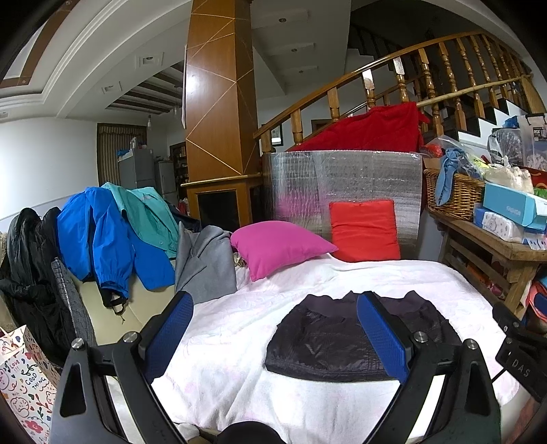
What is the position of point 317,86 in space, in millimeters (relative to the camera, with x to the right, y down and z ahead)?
(932, -3147, 3580)

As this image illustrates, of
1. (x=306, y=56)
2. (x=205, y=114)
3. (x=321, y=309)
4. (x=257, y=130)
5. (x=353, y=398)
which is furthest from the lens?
(x=306, y=56)

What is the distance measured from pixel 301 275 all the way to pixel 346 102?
4.121m

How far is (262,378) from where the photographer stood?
39.9 centimetres

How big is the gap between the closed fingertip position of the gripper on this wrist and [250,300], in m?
0.647

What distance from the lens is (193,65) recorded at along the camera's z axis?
36.28 inches

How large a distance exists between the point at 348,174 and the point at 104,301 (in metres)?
1.268

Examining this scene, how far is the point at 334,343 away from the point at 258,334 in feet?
0.742

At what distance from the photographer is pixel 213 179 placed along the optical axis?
1.097 meters

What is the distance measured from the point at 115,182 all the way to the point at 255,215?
3.984m

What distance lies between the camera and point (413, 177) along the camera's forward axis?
3.218 feet

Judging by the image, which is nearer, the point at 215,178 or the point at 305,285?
the point at 305,285

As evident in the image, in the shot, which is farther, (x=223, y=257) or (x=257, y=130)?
(x=257, y=130)

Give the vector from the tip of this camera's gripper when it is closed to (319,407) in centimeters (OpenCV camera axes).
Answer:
(9.5, 32.0, 18.0)

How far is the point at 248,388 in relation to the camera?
373 mm

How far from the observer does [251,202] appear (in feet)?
3.867

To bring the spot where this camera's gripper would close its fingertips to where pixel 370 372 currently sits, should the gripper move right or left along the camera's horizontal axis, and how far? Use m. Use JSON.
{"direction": "right", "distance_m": 0.204}

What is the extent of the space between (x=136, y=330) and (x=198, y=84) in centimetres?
128.9

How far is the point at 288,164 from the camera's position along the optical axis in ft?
3.881

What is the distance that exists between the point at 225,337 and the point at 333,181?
0.992m

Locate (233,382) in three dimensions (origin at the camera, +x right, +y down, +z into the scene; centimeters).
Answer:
(-9.3, 34.3, 39.0)

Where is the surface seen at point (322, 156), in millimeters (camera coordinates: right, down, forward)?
(284, -444, 1122)

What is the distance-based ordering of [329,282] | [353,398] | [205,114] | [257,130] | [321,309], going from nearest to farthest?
[353,398]
[321,309]
[329,282]
[205,114]
[257,130]

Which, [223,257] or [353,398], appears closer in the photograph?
[353,398]

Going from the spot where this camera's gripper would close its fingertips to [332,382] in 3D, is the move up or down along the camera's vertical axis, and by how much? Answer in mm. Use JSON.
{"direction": "down", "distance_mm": 295}

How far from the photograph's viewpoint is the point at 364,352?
0.370m

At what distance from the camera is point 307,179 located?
46.87 inches
